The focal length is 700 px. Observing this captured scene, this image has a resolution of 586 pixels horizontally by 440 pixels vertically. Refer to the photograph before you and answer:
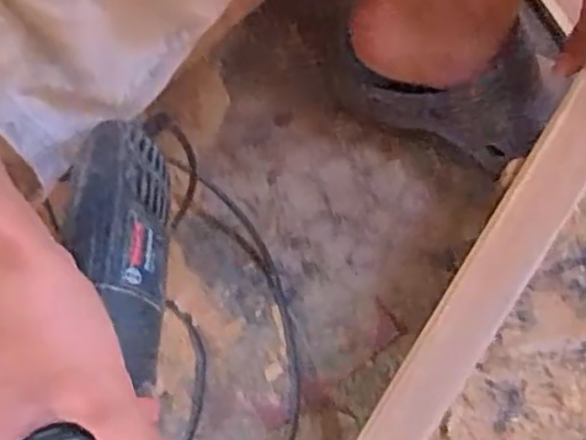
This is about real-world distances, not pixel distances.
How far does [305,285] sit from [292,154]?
0.13m

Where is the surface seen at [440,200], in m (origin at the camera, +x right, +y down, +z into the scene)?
(0.137, -0.017, 0.643)

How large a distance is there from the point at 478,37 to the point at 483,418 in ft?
0.95

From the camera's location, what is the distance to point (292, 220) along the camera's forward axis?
0.65m

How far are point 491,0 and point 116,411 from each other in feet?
1.32

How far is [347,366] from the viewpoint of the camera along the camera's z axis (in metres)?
0.60

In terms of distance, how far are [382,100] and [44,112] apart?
32.3 centimetres

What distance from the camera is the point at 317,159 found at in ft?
2.20

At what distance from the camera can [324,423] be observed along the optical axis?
0.58m

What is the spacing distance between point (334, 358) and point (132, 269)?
0.27 meters

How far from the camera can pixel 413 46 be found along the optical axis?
1.875 feet

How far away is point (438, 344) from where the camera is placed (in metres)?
0.40

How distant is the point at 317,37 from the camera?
2.308 feet

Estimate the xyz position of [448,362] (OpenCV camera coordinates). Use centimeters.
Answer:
(9.1, 8.3, 39.4)

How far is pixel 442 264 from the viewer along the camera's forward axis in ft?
2.04

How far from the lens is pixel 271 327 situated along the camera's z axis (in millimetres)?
618

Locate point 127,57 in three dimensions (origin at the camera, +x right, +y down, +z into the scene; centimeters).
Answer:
(-9.9, -9.7, 46.8)
